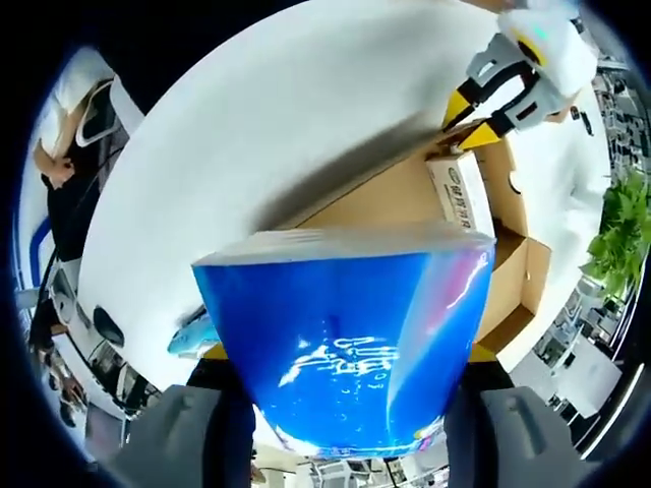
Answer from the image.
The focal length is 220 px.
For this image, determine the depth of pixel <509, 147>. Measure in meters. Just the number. 0.153
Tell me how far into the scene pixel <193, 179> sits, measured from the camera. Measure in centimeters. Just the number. 20.0
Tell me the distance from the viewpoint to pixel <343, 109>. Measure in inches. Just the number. 8.1
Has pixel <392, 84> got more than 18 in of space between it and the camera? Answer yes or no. No.
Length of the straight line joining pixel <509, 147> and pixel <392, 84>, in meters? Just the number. 0.155
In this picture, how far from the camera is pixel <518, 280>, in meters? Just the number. 0.224
